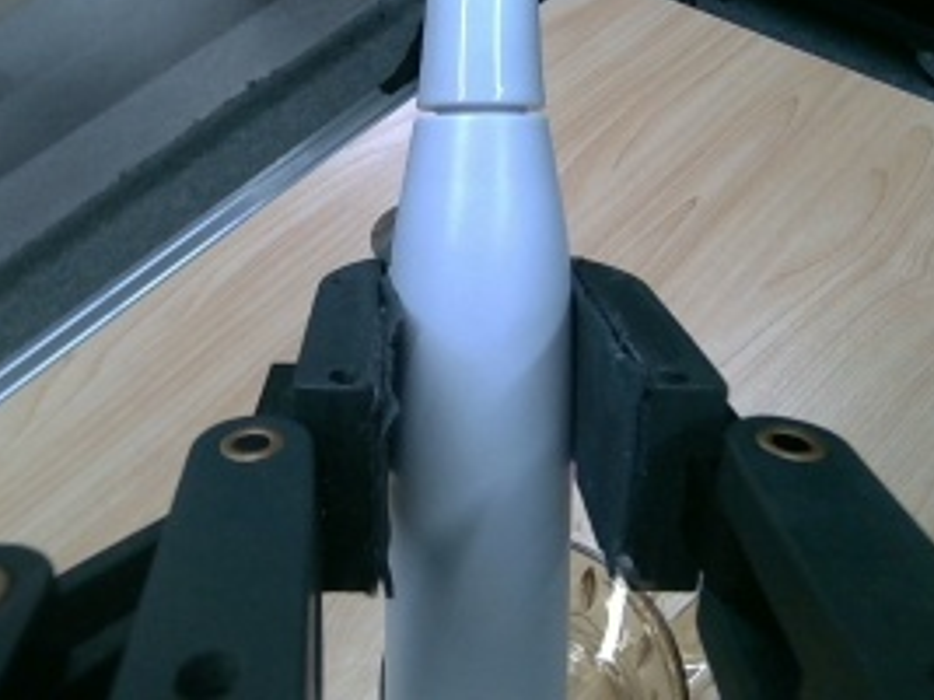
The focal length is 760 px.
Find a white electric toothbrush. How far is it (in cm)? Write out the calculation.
Location: (477, 607)
Edges: (392, 278), (567, 281)
Apparent size = √((567 - 392)² + (281 - 278)²) = 175 px
Physical size ≈ 2.1 cm
Distance from the camera = focal length · physical size / apparent size = 760 · 2.1 / 175 = 9.1 cm
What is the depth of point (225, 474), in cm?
6.7
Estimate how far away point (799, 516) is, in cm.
6.0
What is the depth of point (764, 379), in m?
0.331
